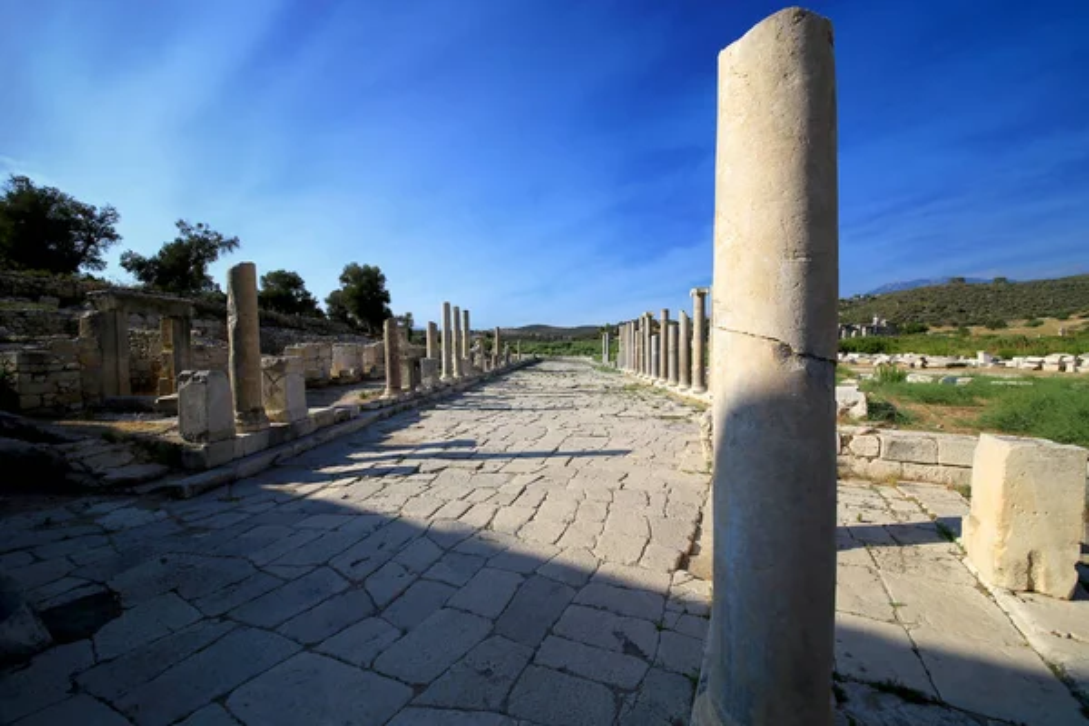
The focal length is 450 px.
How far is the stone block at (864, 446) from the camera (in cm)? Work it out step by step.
Opposite edges: (848, 446), (880, 446)
Physical span ≈ 35.8 cm
Apparent span = 880 − 848 = 32 px
Distance from the camera = focal length × physical span ÷ apparent span = 450 × 35.8 ÷ 32 = 503.4 cm
